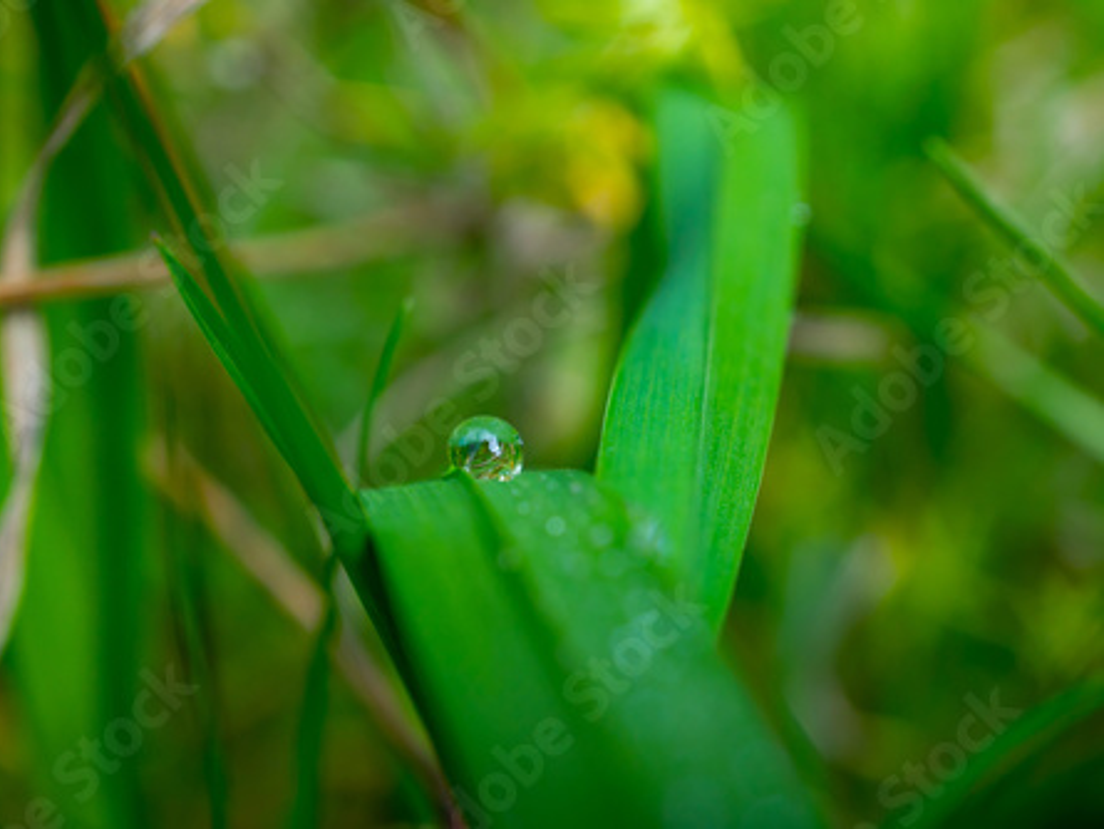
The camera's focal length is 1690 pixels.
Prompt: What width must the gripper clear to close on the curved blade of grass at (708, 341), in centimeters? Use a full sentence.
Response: The breadth of the curved blade of grass at (708, 341) is about 0.6 centimetres.

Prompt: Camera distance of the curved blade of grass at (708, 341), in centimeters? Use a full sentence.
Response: The depth at the curved blade of grass at (708, 341) is 7.1 centimetres.

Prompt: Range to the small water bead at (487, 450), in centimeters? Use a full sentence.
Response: The estimated depth of the small water bead at (487, 450) from the camera is 7.1 centimetres.

